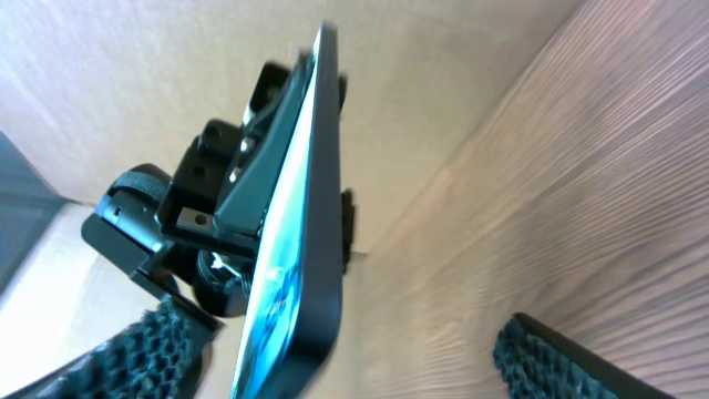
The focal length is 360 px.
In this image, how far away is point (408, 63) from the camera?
0.455 m

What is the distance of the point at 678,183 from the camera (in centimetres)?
25.3

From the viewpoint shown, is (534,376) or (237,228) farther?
(237,228)

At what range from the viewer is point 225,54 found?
461mm

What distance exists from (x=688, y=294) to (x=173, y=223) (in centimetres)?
32.1

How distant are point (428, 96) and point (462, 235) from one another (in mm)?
204

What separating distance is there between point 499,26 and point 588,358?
422 millimetres

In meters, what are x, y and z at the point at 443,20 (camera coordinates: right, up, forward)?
(0.104, 0.200, 0.404)

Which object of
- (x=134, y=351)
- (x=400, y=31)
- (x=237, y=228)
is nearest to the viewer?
(x=134, y=351)

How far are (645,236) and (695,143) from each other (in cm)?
7.2

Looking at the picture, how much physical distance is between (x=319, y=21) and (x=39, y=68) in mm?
407

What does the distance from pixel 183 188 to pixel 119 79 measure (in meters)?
0.437

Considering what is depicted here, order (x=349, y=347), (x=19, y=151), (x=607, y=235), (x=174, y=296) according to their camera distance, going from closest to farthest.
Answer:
1. (x=174, y=296)
2. (x=607, y=235)
3. (x=19, y=151)
4. (x=349, y=347)

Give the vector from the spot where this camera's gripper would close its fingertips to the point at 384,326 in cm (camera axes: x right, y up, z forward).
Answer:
(7.2, -24.0, 67.4)

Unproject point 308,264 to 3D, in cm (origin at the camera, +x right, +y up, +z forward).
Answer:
(-0.7, -1.1, 5.9)

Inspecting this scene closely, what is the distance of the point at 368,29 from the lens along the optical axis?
419mm

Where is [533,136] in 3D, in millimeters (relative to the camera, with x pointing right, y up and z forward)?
(208, 69, 409)

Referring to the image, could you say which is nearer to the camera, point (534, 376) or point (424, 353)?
point (534, 376)

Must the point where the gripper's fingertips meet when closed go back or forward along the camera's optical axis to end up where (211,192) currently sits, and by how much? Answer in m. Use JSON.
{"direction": "forward", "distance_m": 0.094}

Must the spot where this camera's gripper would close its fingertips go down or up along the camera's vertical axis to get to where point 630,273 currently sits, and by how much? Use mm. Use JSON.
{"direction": "down", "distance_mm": 24}

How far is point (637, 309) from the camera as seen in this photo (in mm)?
266

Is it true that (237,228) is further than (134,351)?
Yes

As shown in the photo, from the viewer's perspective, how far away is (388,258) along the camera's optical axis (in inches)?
32.28

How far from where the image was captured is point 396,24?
0.413m

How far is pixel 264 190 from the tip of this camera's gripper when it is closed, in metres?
0.081

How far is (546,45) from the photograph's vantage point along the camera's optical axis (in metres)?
0.411

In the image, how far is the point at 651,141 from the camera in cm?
27.6
